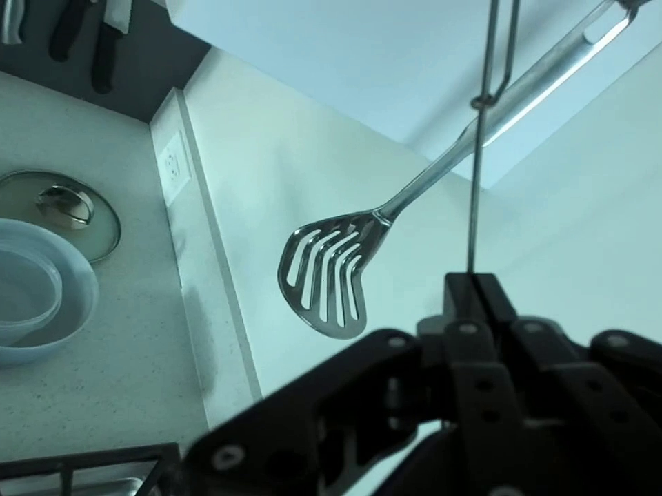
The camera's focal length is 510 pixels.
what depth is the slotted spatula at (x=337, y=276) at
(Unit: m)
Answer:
0.405 meters
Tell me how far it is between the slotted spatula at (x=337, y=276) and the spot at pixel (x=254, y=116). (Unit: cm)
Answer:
50.8 centimeters
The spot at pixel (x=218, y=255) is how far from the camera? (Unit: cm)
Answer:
80.8 centimeters
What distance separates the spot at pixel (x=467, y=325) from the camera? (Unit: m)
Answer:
0.125 meters
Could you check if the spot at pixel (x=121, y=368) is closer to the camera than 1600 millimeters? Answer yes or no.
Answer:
yes
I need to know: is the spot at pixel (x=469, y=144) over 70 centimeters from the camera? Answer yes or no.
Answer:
no
